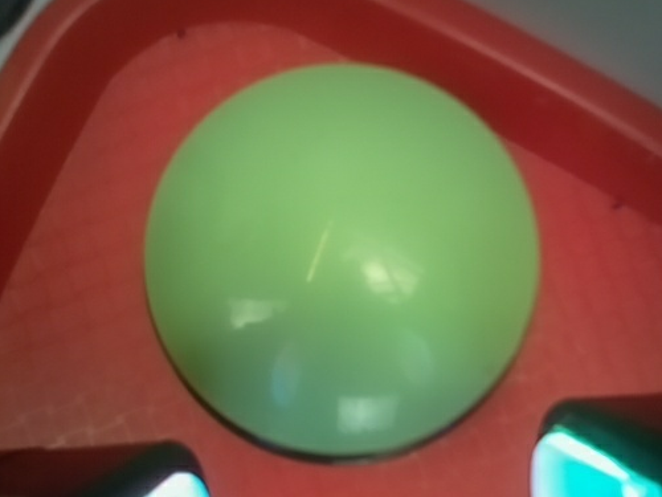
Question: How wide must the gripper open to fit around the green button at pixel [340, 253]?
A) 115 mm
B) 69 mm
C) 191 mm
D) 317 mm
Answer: B) 69 mm

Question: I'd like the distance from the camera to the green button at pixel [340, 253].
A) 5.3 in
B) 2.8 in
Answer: B) 2.8 in

